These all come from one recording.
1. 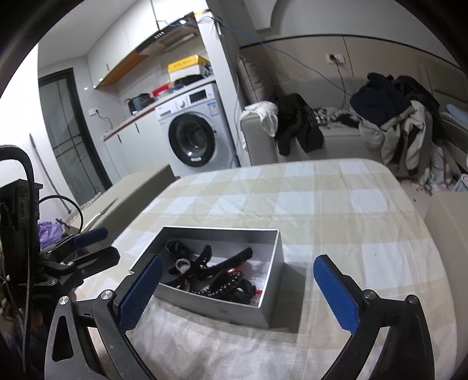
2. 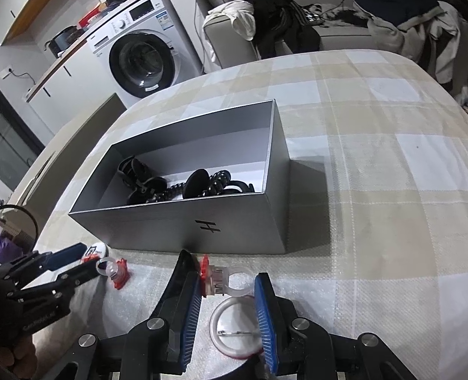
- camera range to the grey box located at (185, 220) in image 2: 14cm.
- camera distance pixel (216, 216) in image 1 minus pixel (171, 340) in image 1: 21cm.
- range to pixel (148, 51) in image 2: 118cm.
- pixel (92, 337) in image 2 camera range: 6cm.
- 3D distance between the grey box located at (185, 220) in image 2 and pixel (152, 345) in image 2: 9cm.
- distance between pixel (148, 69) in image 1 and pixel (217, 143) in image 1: 159cm.
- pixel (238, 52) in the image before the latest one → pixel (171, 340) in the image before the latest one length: 185cm.
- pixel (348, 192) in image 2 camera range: 17cm.
